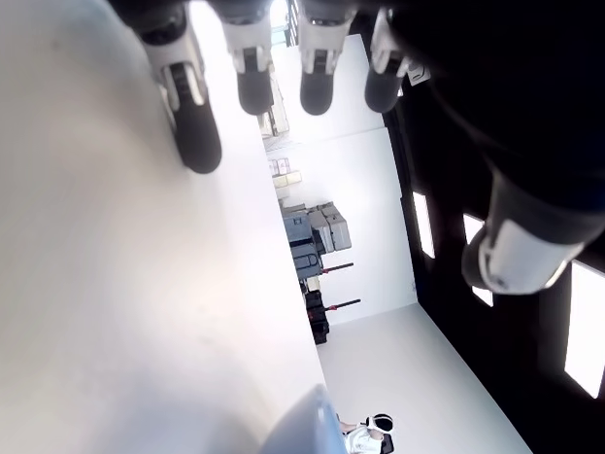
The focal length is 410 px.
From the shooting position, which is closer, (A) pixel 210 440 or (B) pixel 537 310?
(A) pixel 210 440

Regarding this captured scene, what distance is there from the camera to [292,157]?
12.150 feet

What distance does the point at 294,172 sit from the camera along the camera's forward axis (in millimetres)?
3742

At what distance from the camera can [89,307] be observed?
0.050 metres

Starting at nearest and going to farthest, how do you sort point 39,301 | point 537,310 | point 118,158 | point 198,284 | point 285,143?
1. point 39,301
2. point 118,158
3. point 198,284
4. point 537,310
5. point 285,143

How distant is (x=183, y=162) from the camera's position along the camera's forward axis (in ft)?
0.363

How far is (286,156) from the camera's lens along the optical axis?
3.699m

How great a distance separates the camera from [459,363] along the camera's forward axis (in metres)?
3.182

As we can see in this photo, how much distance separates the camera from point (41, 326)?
0.038 meters

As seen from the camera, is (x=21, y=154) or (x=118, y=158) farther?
(x=118, y=158)

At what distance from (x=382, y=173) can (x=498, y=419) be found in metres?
2.452

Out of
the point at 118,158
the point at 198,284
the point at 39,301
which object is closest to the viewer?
the point at 39,301

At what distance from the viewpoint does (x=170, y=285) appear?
3.24 inches

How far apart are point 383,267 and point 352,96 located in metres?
1.703

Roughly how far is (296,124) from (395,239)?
1469 mm

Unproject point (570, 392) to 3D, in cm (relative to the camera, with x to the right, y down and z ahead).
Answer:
(173.1, 105.5, 195.0)

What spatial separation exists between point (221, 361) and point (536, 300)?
8.802ft

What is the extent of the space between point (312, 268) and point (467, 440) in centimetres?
186.9

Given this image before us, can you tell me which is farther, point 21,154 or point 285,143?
point 285,143

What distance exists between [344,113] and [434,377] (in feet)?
8.167

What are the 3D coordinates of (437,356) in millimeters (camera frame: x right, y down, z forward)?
(1198, 1142, 3320)

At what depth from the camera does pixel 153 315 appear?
0.229ft

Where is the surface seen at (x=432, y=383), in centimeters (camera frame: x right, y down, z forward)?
(107.0, 128.2, 302.2)
